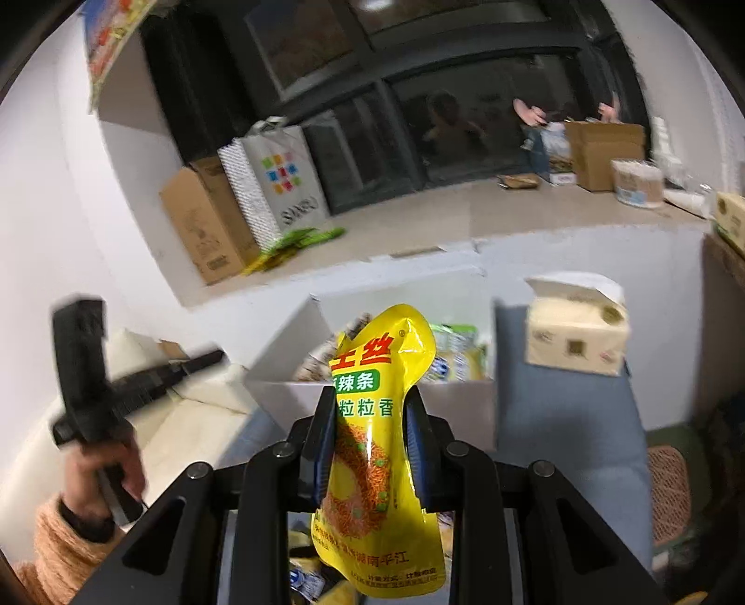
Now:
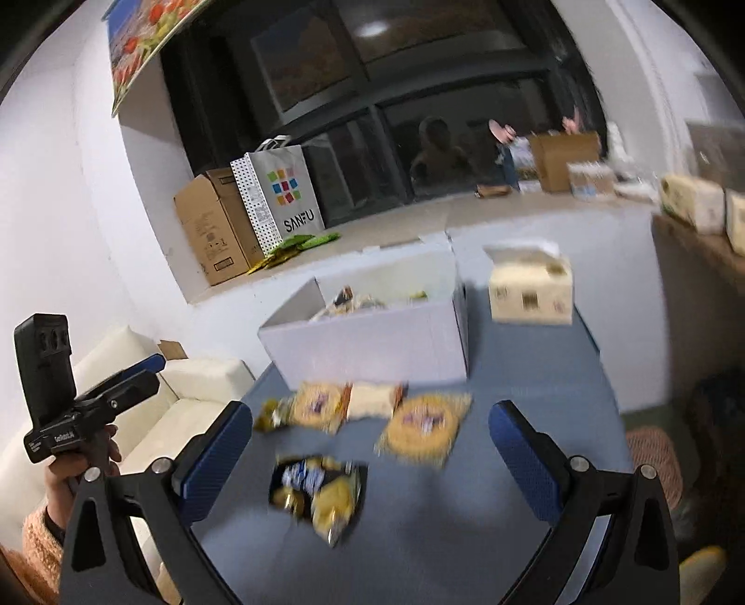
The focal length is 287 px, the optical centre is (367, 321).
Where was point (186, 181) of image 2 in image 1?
[173, 171]
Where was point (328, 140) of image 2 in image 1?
[332, 118]
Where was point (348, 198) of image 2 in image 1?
[356, 180]
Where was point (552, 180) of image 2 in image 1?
[592, 177]
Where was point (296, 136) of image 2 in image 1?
[296, 115]
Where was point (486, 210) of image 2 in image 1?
[518, 210]
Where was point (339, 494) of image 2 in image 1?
[343, 596]
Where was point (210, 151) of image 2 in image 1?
[201, 136]
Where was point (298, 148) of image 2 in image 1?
[297, 129]
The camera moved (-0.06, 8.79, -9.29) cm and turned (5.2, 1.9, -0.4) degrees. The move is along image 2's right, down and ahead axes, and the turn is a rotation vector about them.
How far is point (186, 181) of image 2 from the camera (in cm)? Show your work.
Match in image 1: (173, 171)
Lens distortion: too large to triangulate
Estimated depth ~ 89.2 cm
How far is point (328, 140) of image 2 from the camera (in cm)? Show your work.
Match in image 1: (332, 118)
Lens distortion: too large to triangulate
Estimated depth ~ 99.9 cm
